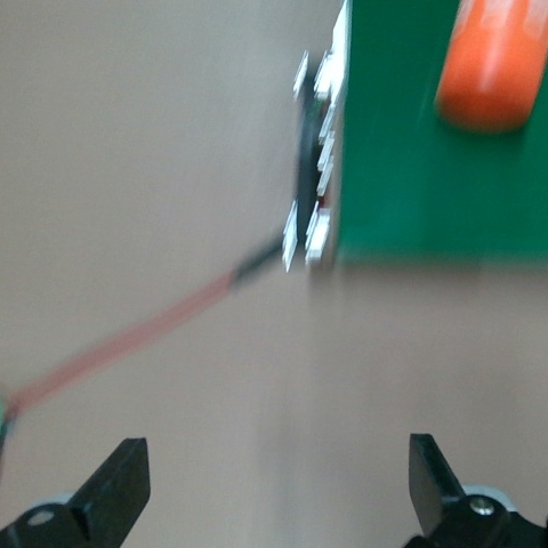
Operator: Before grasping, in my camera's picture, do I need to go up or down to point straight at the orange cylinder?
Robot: Up
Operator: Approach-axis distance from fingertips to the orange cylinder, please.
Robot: Roughly 5.4 centimeters
